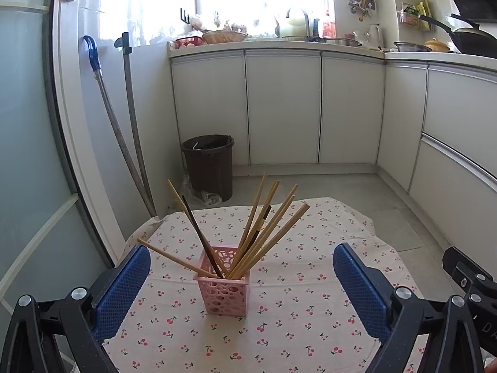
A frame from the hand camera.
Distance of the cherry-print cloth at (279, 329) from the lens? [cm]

30.2 cm.

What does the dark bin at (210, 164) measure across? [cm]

Roughly 21.9 cm.

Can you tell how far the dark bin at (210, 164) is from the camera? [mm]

1015 mm, roughly.

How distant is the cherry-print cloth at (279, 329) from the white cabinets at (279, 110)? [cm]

I get 106.9 cm.

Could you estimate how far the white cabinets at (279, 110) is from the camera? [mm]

1158 mm.

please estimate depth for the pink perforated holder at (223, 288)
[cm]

The camera is 29.6 cm from the pink perforated holder at (223, 288).

